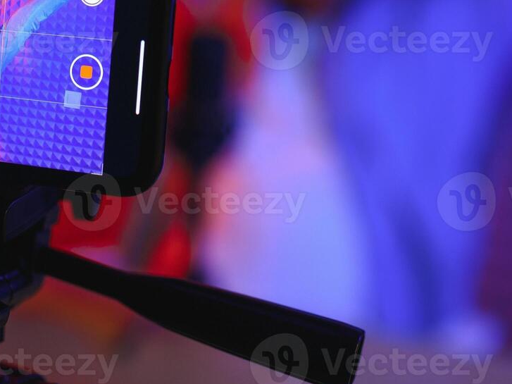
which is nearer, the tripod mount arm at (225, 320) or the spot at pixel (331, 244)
Going with the tripod mount arm at (225, 320).

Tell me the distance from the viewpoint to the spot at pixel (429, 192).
I'd estimate 48.4 centimeters.

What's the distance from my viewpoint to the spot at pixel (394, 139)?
I'd say 48.5 centimeters.

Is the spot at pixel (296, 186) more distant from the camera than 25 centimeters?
Yes.

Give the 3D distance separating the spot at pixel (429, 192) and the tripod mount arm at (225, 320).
Best guess: 20.8 centimeters.

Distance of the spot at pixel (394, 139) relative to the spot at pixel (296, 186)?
It comes to 5.9 centimeters.

